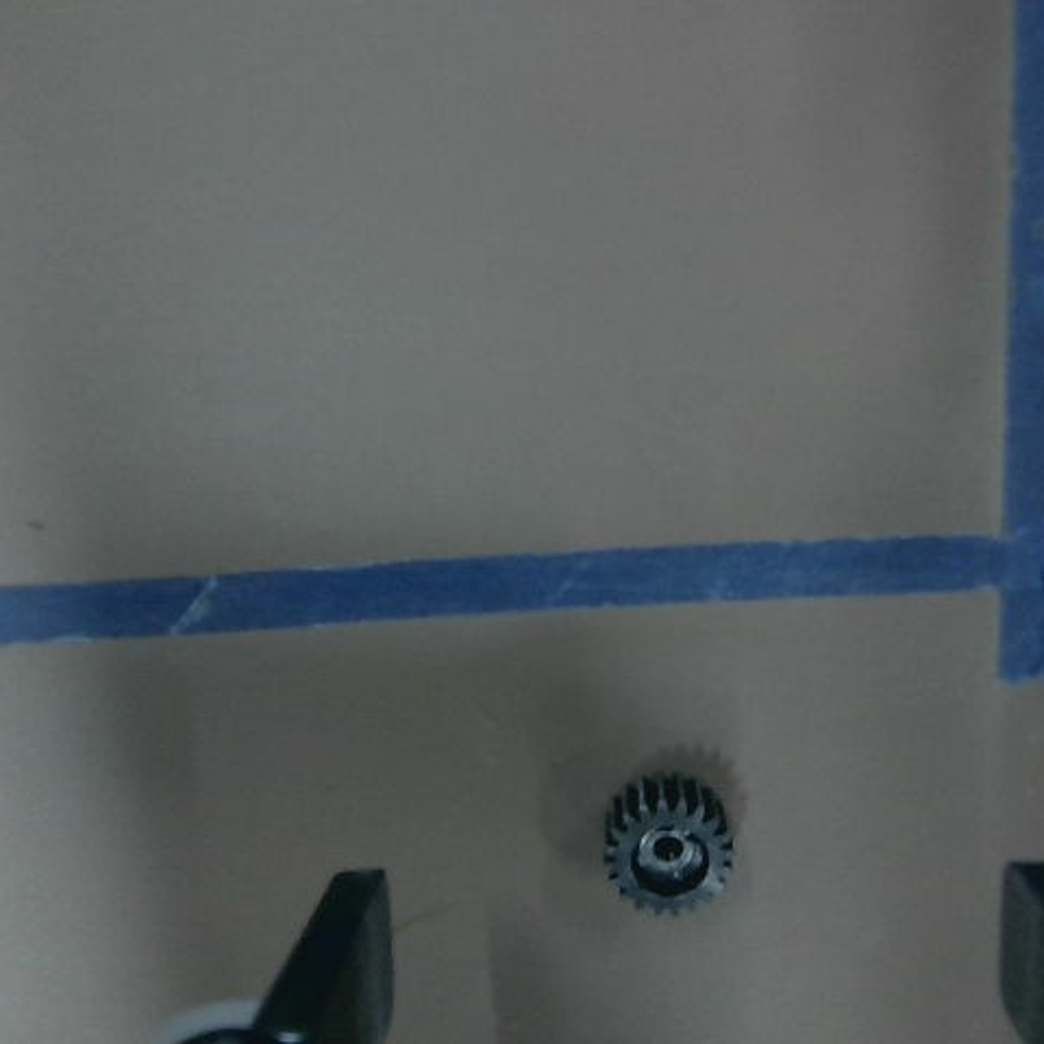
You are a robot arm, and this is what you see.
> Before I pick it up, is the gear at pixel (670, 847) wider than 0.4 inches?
Yep
